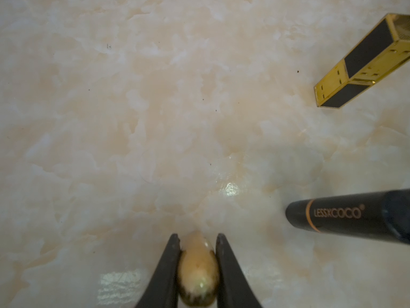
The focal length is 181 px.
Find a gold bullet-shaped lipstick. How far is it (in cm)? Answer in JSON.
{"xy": [198, 267], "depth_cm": 7.0}
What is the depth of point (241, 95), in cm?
17.9
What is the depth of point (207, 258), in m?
0.074
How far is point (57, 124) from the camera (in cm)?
16.0
